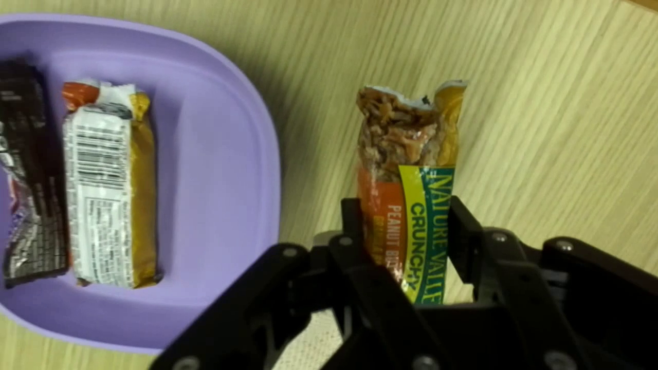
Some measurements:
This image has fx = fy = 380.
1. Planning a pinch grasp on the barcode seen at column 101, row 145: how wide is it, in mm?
about 26 mm
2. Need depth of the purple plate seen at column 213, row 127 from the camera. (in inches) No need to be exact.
about 8 in
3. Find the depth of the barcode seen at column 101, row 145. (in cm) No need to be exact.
about 19 cm
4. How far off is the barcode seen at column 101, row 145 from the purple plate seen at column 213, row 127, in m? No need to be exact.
about 0.06 m
